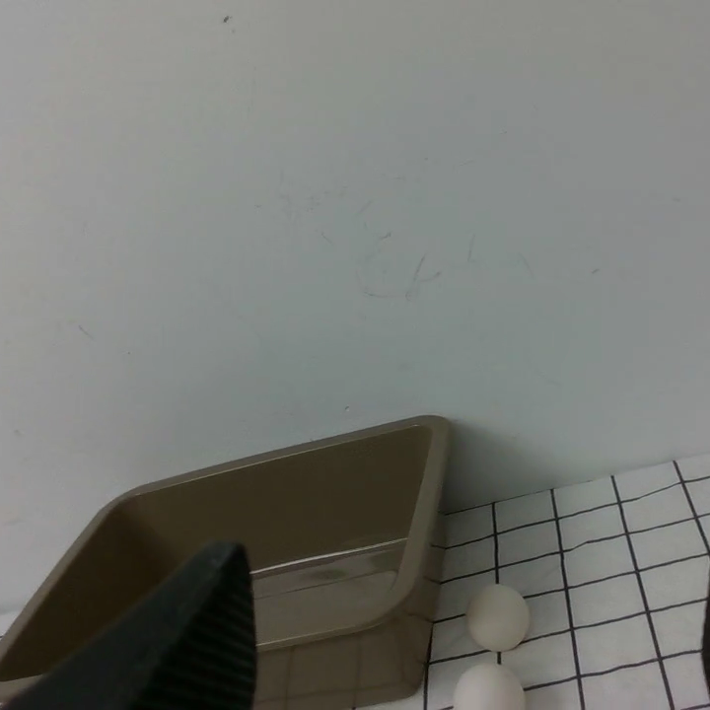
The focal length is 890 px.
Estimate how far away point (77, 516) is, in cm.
75.8
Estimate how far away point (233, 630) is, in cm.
11.0
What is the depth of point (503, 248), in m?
0.613
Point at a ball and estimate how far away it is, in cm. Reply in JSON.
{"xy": [495, 607], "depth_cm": 55.3}
